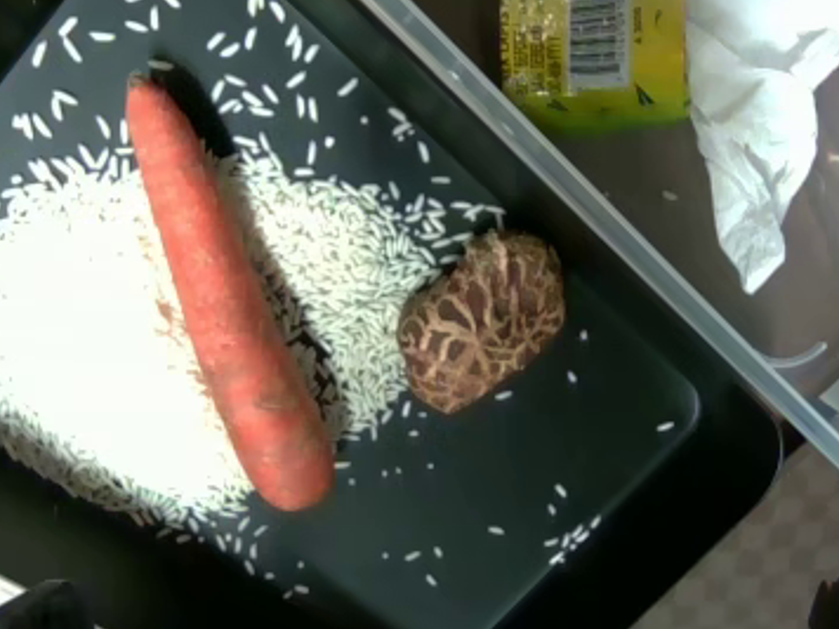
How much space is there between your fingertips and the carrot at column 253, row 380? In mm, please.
Looks like 145 millimeters.
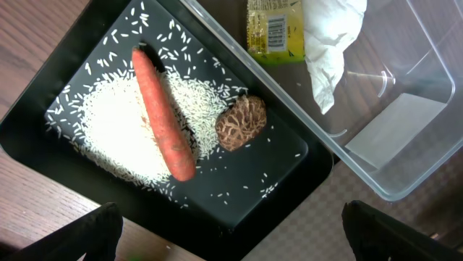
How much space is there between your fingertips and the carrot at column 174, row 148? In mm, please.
Looks like 146 millimeters.
